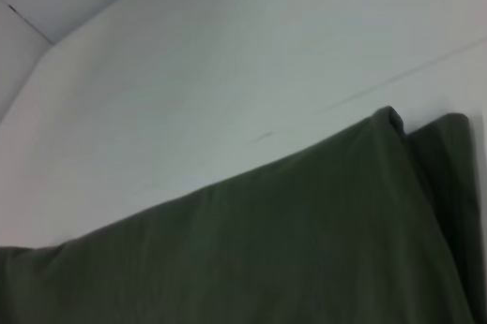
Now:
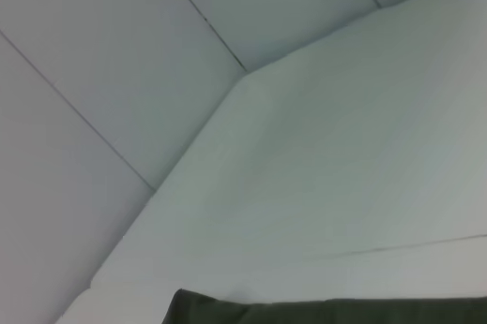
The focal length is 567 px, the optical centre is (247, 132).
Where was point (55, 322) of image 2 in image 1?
out of view
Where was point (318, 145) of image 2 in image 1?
[118, 97]
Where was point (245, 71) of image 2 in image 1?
[50, 44]
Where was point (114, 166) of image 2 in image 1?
out of view
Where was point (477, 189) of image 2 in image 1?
[248, 103]
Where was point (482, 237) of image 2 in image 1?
[252, 142]
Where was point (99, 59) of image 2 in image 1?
out of view
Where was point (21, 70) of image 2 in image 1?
out of view
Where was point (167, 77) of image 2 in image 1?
out of view
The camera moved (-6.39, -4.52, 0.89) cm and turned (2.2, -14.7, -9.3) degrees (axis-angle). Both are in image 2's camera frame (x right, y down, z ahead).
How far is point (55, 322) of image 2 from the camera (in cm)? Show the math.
In image 1: out of view, so can't triangulate
Estimated depth ~ 93.8 cm
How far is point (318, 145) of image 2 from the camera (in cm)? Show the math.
In image 1: (118, 97)
Lens distortion: small
Without the rotation = (118, 97) rotated by (-2.2, 14.7, 9.3) degrees = (271, 111)
Shift in x = 271 - 318 = -47 px
Pixels from centre = 271 - 247 = 24 px
Depth = (focal length * move right - pixels from centre * move ahead) / shift = (567 * (-6.39) - 24 * 0.89) / (-47) = (-3623.13 - 21.36) / (-47) = -3644.49 / (-47) = 77.5 cm
